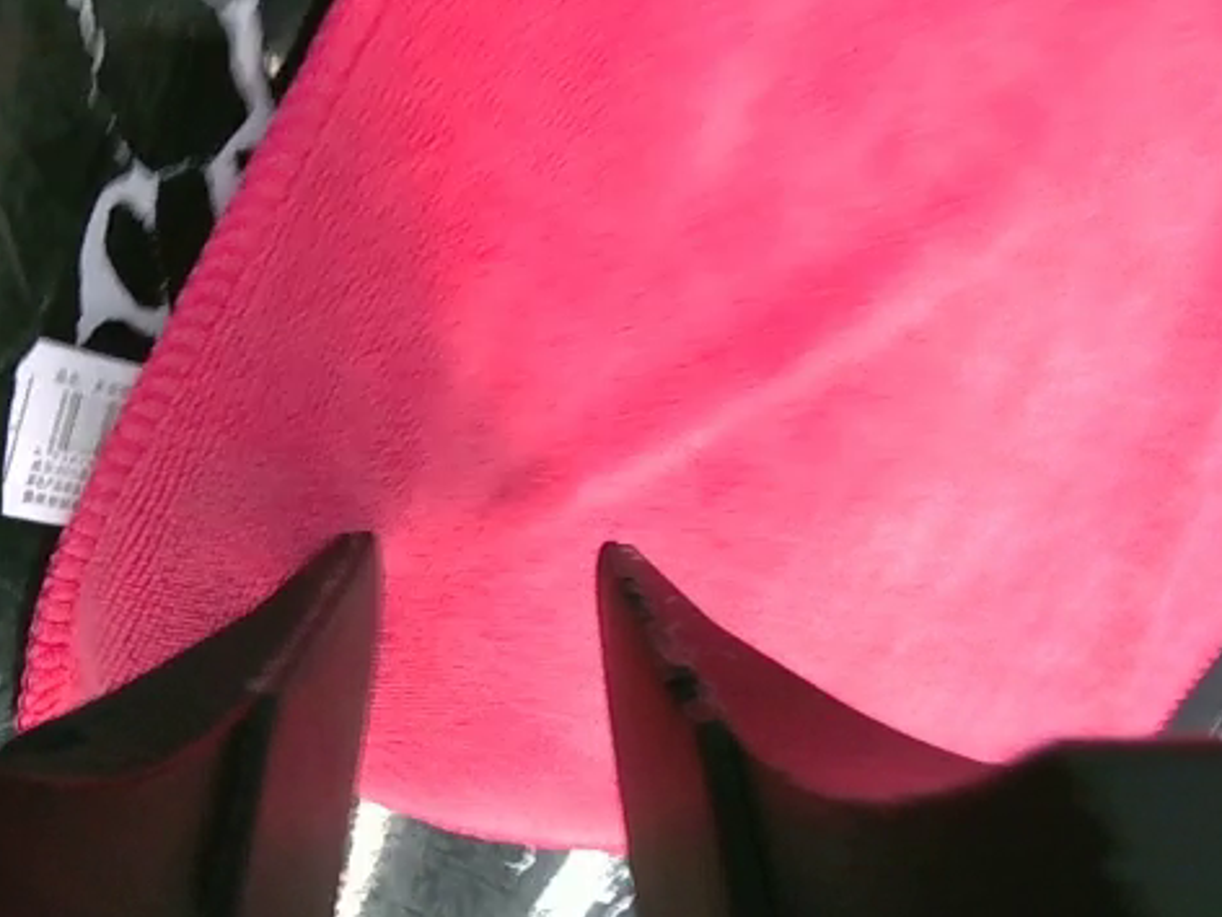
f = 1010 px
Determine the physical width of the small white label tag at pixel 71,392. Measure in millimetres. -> 12mm
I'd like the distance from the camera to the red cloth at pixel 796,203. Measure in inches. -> 6.5in
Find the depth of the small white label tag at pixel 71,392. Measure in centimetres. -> 13.4cm
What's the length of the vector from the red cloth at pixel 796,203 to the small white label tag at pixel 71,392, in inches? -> 4.5in
